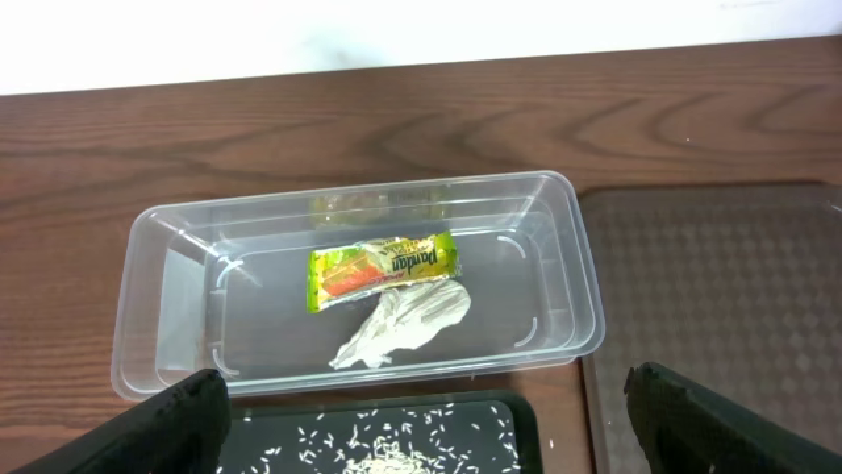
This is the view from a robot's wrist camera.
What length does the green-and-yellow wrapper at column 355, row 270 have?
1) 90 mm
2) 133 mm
2
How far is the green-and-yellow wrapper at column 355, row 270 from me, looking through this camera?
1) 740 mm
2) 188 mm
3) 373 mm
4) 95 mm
3
